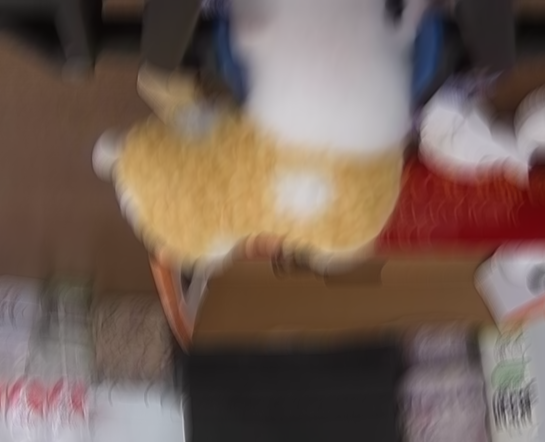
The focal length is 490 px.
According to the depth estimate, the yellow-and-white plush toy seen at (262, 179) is 120 millimeters from the camera.
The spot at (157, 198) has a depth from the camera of 131 millimeters.
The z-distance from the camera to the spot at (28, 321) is 513 millimeters.
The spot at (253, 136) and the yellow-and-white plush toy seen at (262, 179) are 11 millimeters apart.
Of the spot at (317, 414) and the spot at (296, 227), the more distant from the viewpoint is the spot at (317, 414).
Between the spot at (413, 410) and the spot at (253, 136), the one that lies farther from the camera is the spot at (413, 410).
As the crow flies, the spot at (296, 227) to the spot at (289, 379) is 465 millimeters.
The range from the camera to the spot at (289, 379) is 552 millimeters.
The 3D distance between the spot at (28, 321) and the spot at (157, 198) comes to 476 millimeters.
